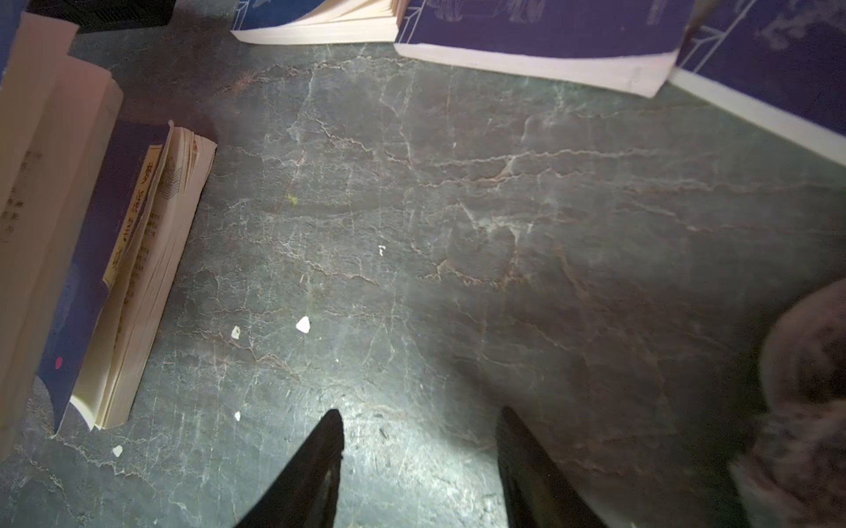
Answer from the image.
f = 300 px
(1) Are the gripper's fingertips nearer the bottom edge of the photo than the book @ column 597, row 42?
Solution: Yes.
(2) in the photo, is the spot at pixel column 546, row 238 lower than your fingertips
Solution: No.
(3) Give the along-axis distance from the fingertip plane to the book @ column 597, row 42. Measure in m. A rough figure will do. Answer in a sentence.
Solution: Measured along the approach axis, the fingertips are short of the book @ column 597, row 42 by 0.09m.
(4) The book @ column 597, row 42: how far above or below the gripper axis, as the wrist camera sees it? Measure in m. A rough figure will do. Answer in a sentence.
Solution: Measured in the wrist cam image, the book @ column 597, row 42's vertical distance from the end effector's aim line is 0.11m up.
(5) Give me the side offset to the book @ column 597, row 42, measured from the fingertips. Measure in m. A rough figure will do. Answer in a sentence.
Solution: The left/right displacement of the book @ column 597, row 42 relative to the tool tip is 0.08m right.
